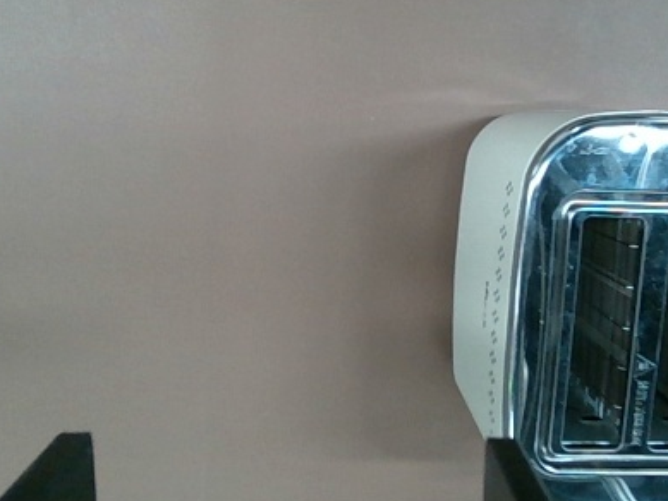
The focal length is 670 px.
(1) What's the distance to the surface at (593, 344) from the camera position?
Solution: Looks like 0.41 meters.
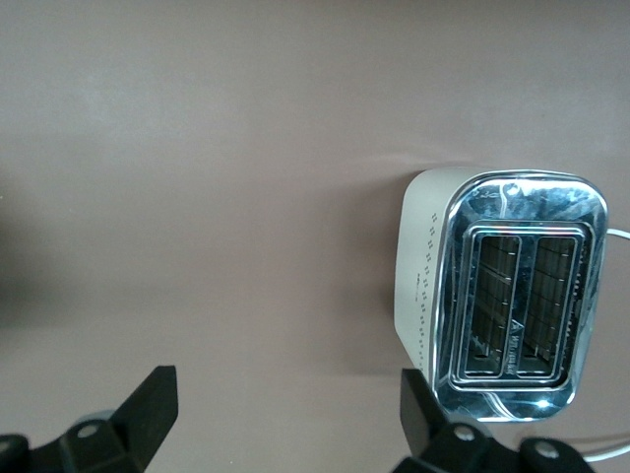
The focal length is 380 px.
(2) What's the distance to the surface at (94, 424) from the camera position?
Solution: Looks like 0.11 meters.
